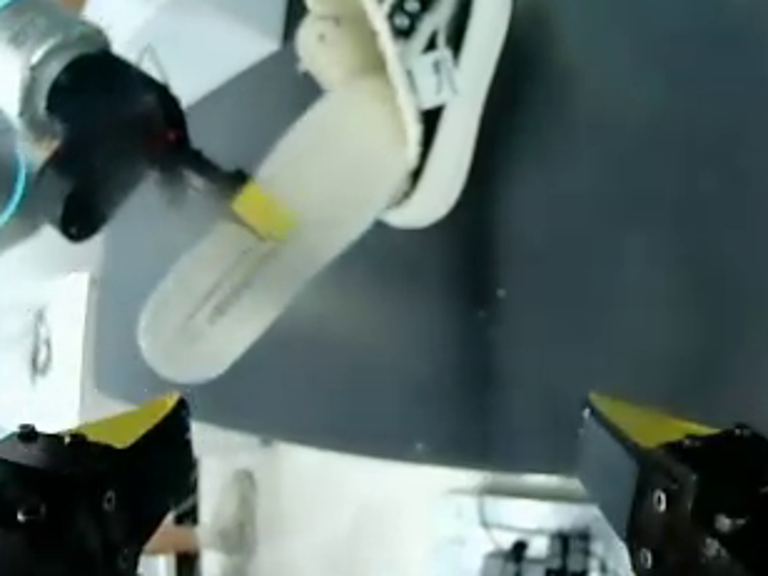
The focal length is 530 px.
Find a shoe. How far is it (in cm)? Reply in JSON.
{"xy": [417, 18], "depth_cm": 32.1}
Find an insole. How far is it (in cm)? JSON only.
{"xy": [340, 168], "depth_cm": 31.9}
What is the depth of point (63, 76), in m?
0.299
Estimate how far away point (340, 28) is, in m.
0.355
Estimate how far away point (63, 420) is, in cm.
106.2
